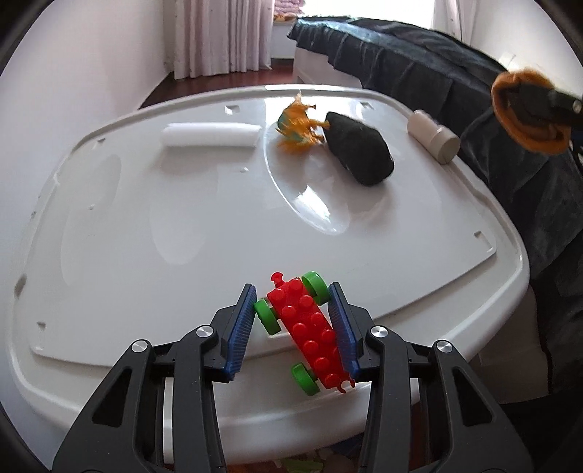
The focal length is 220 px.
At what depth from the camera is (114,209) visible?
165 millimetres

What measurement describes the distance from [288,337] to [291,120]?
0.684 feet

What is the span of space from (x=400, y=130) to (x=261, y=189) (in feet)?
0.821

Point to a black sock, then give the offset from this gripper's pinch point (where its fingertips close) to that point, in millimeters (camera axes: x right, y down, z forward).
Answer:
(358, 153), offset (59, -110, 56)

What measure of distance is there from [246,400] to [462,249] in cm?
21.7

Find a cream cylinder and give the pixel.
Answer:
(433,136)

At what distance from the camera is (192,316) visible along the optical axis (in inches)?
4.87

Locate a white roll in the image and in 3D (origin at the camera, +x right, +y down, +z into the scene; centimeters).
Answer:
[211, 135], at (-8.8, -10.9, 21.4)

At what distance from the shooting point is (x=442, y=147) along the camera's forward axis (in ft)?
0.748

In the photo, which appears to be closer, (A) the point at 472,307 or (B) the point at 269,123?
(A) the point at 472,307

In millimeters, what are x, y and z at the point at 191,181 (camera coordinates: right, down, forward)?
(-94, -51, 191)

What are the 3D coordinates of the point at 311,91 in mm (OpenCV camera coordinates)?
(32, -253, 332)

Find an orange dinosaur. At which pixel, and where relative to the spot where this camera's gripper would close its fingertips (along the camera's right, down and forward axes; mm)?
(299, 126), offset (7, -149, 82)

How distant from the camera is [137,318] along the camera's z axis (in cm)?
11.6

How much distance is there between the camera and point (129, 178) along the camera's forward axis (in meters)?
0.189

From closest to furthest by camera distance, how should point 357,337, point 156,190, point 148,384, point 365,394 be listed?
point 148,384, point 357,337, point 365,394, point 156,190

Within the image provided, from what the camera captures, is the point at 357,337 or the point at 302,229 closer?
the point at 357,337

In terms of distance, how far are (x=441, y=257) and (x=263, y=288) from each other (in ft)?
0.491

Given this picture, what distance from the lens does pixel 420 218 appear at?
18.7cm

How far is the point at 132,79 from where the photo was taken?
72.4 centimetres

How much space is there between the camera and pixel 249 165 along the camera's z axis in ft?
0.683

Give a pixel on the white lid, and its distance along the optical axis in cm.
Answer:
(145, 226), 15.9 cm
